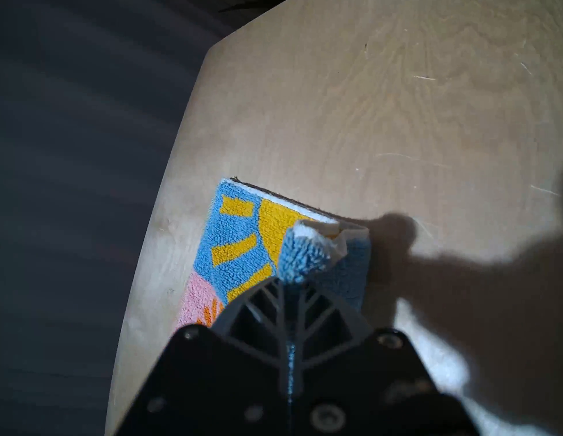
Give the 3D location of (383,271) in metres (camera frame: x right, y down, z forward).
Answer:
(0.059, 0.032, 0.161)

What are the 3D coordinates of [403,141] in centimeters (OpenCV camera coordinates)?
(7.6, -4.7, 16.9)

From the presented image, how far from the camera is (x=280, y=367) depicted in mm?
69

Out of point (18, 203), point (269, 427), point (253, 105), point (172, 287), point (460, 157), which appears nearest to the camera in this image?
point (269, 427)

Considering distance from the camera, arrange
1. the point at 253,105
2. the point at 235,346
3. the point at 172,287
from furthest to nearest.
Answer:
1. the point at 172,287
2. the point at 253,105
3. the point at 235,346

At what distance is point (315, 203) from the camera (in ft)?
0.702

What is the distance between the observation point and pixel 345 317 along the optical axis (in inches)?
3.54

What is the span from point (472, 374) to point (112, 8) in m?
1.161

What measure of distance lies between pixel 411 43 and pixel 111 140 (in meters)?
0.952

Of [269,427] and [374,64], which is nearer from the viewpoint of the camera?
[269,427]

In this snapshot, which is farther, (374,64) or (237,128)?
(237,128)

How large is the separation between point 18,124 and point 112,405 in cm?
79.7

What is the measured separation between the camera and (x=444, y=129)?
149mm

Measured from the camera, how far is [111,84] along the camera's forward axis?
0.820 meters

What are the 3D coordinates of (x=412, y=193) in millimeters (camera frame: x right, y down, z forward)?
(76, -14, 158)

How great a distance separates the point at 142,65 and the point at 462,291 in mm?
1060

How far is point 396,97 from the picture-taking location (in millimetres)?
178

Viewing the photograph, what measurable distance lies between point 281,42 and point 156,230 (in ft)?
1.161

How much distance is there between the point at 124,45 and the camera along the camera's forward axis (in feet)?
2.650

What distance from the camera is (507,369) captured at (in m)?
0.105

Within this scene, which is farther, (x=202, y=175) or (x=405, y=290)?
(x=202, y=175)

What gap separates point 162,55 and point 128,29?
0.442 feet

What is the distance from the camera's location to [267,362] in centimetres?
7.1
